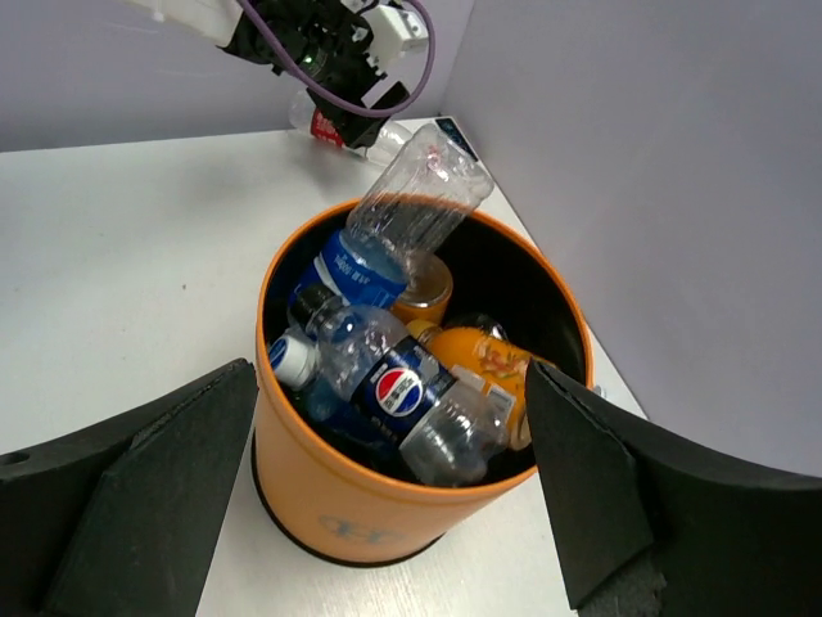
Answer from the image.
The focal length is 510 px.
* **the bin at pixel (352, 514) from gripper fingertips:** 0.207m.
* **finger-to-small bottle at pixel (443, 429) gap:** 0.139m.
